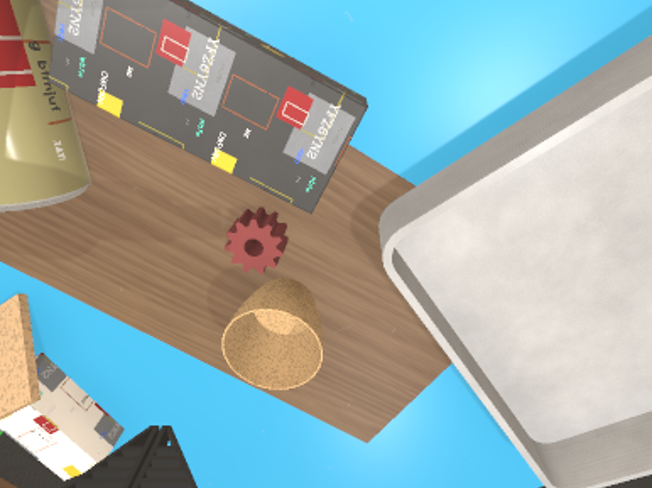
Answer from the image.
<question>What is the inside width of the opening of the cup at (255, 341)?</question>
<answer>Roughly 0.062 m</answer>
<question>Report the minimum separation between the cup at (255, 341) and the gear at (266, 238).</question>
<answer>Roughly 0.011 m</answer>
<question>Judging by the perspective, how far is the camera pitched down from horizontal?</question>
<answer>Roughly 66°</answer>
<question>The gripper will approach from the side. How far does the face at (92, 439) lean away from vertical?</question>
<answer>Roughly 0°</answer>
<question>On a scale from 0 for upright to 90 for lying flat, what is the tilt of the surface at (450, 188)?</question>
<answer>Roughly 1°</answer>
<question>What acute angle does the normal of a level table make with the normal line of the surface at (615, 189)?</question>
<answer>Roughly 0°</answer>
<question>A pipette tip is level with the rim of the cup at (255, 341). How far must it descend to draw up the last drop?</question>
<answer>Roughly 0.048 m</answer>
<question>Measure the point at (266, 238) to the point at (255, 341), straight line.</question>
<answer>Roughly 0.083 m</answer>
